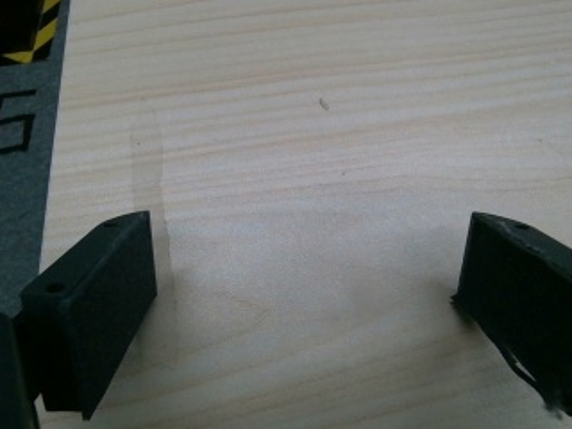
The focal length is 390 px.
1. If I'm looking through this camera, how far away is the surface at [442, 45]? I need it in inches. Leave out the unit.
5.9
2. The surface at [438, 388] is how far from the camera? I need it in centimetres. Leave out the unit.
9.3
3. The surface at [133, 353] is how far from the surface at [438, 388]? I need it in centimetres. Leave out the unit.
7.5
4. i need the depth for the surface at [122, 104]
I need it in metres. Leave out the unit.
0.136
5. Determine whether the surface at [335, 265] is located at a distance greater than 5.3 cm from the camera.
yes
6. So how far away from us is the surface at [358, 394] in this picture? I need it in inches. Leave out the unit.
3.6
